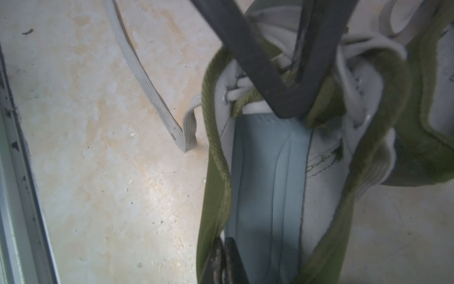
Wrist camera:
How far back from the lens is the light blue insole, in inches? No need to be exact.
About 5 in.
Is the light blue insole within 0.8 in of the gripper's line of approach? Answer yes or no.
No.
